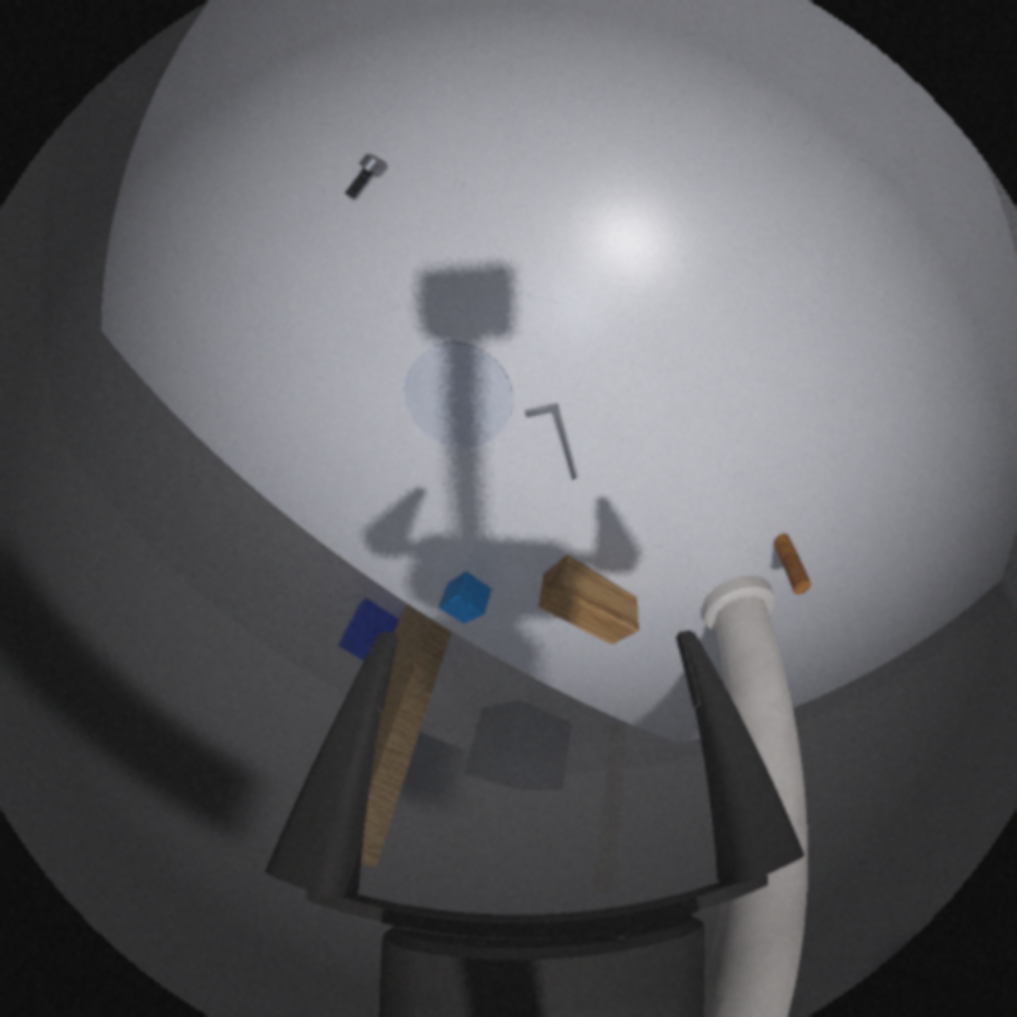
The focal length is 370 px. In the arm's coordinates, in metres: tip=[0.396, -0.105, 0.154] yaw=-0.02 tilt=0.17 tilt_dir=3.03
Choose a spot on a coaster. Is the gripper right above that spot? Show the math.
Coaster: pixel (458, 394)
Going straight down, the gripper lands at: (569, 415)
Error right in the picture ≈ -0.086 m
Error up in the picture ≈ 0.012 m
Picture right, in the arm's axes = (cos(yaw), sin(yaw)) = (cos(-0.02), sin(-0.02)) = (1.000, -0.020)
Picture up, in the arm's axes = (-sin(yaw), cos(yaw)) = (0.020, 1.000)
Move = error right · picture right + error up · picture up = -0.086 · (1.000, -0.020) + 0.012 · (0.020, 1.000) = (-0.086, 0.014) m
Target = tip + move = (0.396, -0.105) + (-0.086, 0.014) = (0.310, -0.091) m
Length of the move = √((-0.086)² + 0.014²) = 0.087 m
Lined up (within 0.02 m)? 0.087 ≥ 0.02, so no
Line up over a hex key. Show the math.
Hex key: pixel (560, 433)
Going straight down, the gripper lands at: (569, 415)
Error right in the picture ≈ -0.006 m
Error up in the picture ≈ -0.013 m
Picture right, in the arm's axes = (cos(yaw), sin(yaw)) = (cos(-0.02), sin(-0.02)) = (1.000, -0.020)
Picture up, in the arm's axes = (-sin(yaw), cos(yaw)) = (0.020, 1.000)
Move = error right · picture right + error up · picture up = -0.006 · (1.000, -0.020) + (-0.013) · (0.020, 1.000) = (-0.006, -0.013) m
Target = tip + move = (0.396, -0.105) + (-0.006, -0.013) = (0.390, -0.118) m
Length of the move = √((-0.006)² + (-0.013)²) = 0.014 m
Lined up already (within 0.02 m)? 0.014 < 0.02, so yes
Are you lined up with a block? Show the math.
Block: pixel (589, 602)
Going straight down, the gripper lands at: (569, 415)
Error right in the picture ≈ 0.039 m
Error up in the picture ≈ -0.166 m
Picture right, in the arm's axes = (cos(yaw), sin(yaw)) = (cos(-0.02), sin(-0.02)) = (1.000, -0.020)
Picture up, in the arm's axes = (-sin(yaw), cos(yaw)) = (0.020, 1.000)
Move = error right · picture right + error up · picture up = 0.039 · (1.000, -0.020) + (-0.166) · (0.020, 1.000) = (0.036, -0.167) m
Target = tip + move = (0.396, -0.105) + (0.036, -0.167) = (0.432, -0.272) m
Length of the move = √(0.036² + (-0.167)²) = 0.171 m
Lined up (within 0.02 m)? 0.171 ≥ 0.02, so no
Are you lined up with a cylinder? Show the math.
Cylinder: pixel (792, 563)
Going straight down, the gripper lands at: (569, 415)
Error right in the picture ≈ 0.230 m
Error up in the picture ≈ -0.093 m
Picture right, in the arm's axes = (cos(yaw), sin(yaw)) = (cos(-0.02), sin(-0.02)) = (1.000, -0.020)
Picture up, in the arm's axes = (-sin(yaw), cos(yaw)) = (0.020, 1.000)
Move = error right · picture right + error up · picture up = 0.230 · (1.000, -0.020) + (-0.093) · (0.020, 1.000) = (0.228, -0.098) m
Target = tip + move = (0.396, -0.105) + (0.228, -0.098) = (0.624, -0.203) m
Length of the move = √(0.228² + (-0.098)²) = 0.248 m
Lined up (within 0.02 m)? 0.248 ≥ 0.02, so no
